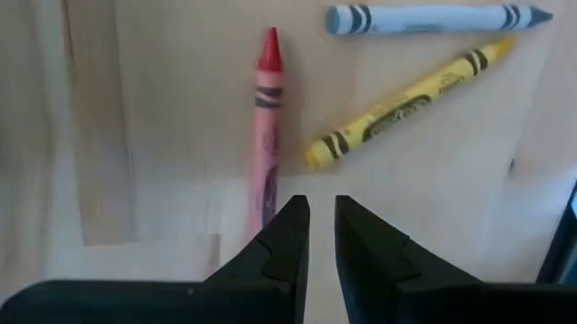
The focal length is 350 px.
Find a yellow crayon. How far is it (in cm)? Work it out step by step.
Location: (409, 103)
Endpoints: (307, 162), (509, 39)
Apparent size = √((509 - 307)² + (162 - 39)²) = 237 px
Physical size ≈ 9.3 cm
Distance = focal length × physical size / apparent size = 350 × 9.3 / 237 = 13.7 cm
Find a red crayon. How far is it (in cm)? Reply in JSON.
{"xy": [267, 117], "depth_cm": 11.6}
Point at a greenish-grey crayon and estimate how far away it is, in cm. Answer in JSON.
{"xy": [432, 17], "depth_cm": 12.3}
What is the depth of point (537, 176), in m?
0.178
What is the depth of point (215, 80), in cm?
11.0
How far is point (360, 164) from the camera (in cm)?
13.9
